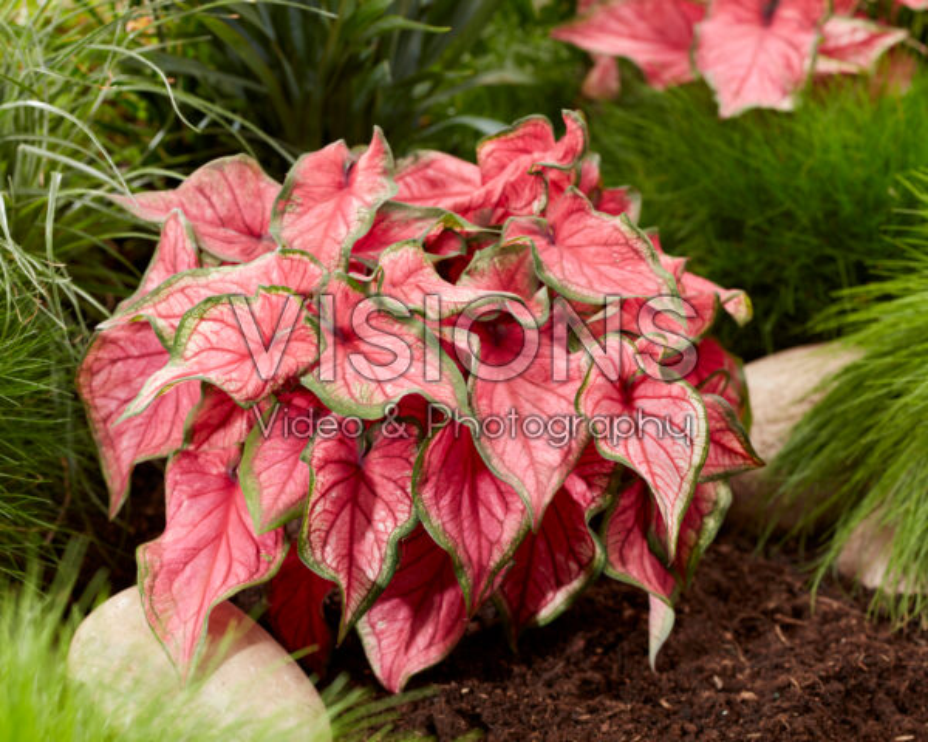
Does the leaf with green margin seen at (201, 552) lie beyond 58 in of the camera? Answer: No.
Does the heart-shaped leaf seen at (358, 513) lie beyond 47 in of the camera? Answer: No.
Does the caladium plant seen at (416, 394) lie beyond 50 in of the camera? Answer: No.
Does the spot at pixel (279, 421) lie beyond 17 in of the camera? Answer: Yes.
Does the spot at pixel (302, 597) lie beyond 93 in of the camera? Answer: No.
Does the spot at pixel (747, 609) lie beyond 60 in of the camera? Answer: No.
